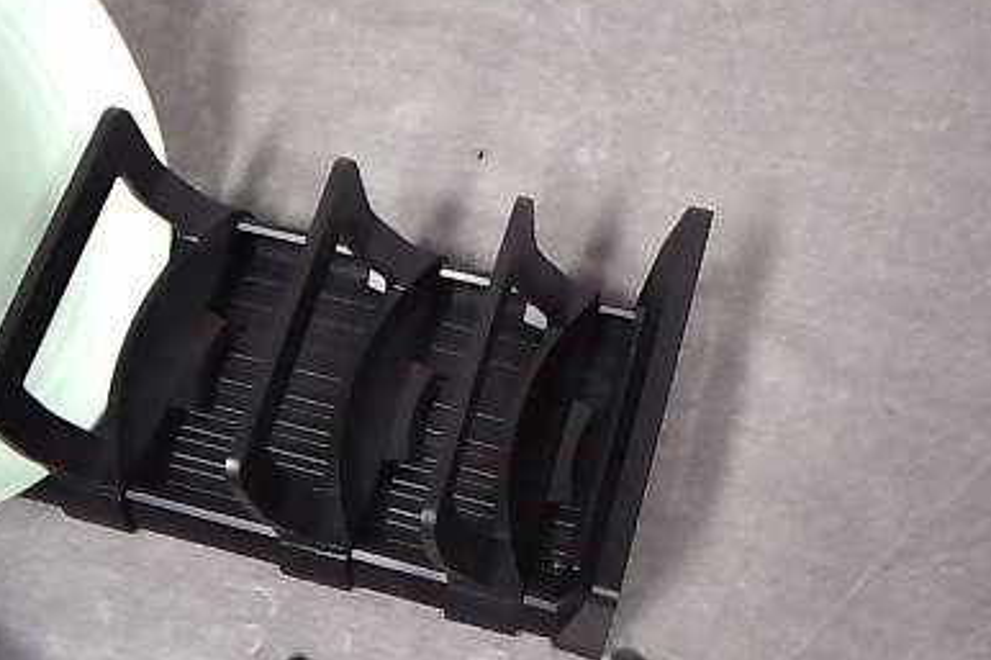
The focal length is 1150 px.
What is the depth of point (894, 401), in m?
0.385
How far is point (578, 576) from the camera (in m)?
0.319
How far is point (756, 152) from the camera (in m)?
0.424
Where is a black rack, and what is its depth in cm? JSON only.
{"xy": [342, 407], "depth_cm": 35.6}
